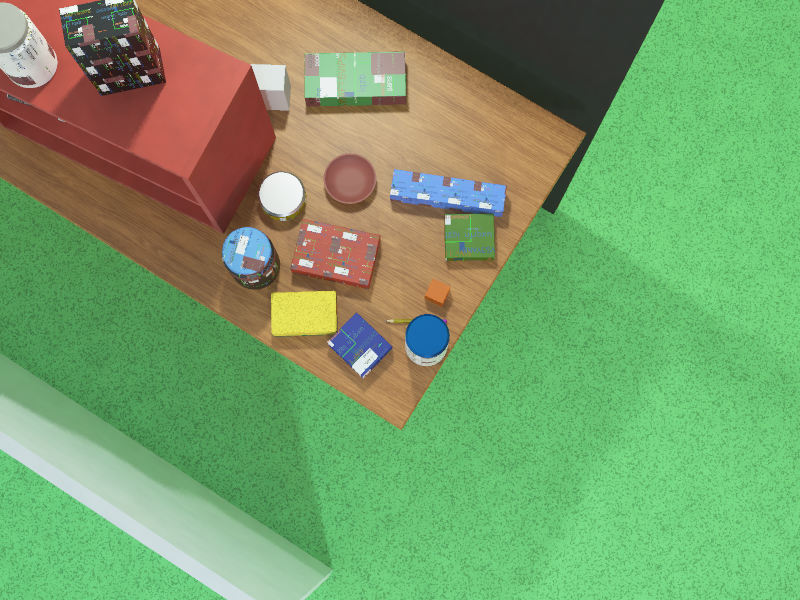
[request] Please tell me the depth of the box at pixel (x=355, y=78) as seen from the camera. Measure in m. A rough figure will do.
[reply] Approximately 1.9 m
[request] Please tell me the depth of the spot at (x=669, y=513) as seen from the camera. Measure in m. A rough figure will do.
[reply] Approximately 2.5 m
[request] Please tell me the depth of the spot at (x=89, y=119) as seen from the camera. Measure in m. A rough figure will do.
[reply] Approximately 1.6 m
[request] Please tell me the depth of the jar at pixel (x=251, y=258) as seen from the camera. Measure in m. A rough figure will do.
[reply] Approximately 1.7 m
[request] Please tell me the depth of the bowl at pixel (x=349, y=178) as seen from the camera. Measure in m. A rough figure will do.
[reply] Approximately 1.9 m
